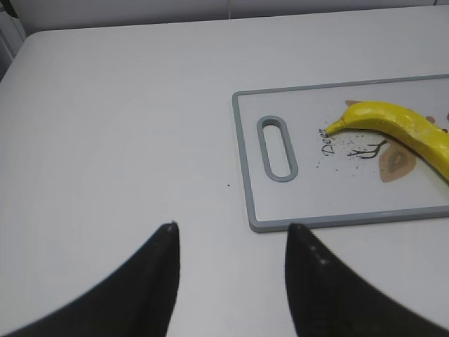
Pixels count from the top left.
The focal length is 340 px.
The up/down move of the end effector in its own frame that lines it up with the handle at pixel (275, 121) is 4.4 cm down.
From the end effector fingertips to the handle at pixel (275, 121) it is 36.3 cm.
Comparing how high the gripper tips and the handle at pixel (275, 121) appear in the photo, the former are lower.
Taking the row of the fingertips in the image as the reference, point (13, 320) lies below it.
